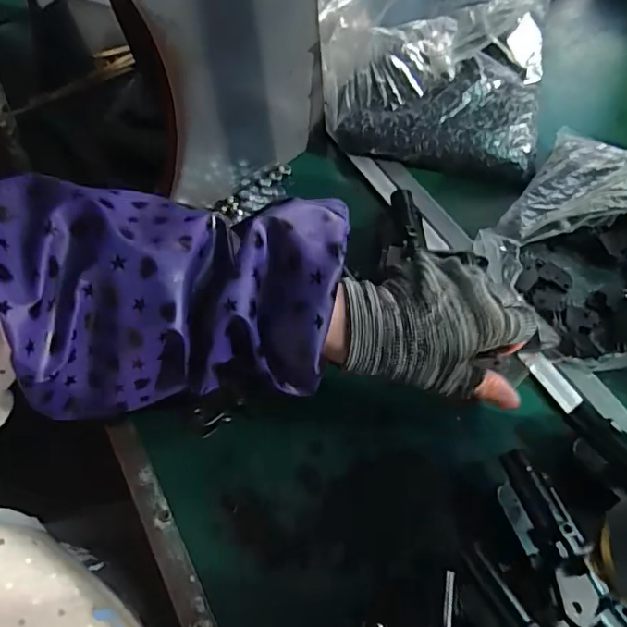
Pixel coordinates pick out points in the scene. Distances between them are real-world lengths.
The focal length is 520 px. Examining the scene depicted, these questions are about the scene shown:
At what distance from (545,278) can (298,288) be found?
242 millimetres

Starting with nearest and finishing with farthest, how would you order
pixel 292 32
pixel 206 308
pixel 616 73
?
pixel 206 308, pixel 292 32, pixel 616 73

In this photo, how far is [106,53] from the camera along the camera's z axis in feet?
1.848

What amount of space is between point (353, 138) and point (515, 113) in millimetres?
147

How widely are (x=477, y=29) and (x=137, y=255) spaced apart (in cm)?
33.3

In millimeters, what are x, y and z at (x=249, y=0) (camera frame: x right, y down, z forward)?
(-53, -262, 453)

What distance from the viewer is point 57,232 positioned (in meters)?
0.261

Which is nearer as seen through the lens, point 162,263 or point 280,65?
point 162,263

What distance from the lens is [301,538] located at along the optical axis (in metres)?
0.329

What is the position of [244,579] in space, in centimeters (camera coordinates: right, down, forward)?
(-4.3, 16.9, 32.2)

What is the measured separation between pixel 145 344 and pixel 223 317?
1.71 inches

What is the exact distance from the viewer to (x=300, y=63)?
502 mm

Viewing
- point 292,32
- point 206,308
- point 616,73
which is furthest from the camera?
point 616,73

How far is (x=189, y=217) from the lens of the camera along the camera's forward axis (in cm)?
28.1

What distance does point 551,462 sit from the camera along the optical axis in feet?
1.097

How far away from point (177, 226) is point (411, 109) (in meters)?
0.299

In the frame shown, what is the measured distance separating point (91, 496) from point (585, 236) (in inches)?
18.81

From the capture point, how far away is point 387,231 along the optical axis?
423mm

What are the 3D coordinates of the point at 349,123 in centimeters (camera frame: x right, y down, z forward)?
(3.4, -17.4, 48.9)

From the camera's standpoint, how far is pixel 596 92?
0.537 meters

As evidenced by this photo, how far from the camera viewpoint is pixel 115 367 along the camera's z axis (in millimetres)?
271

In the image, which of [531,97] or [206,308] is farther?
[531,97]
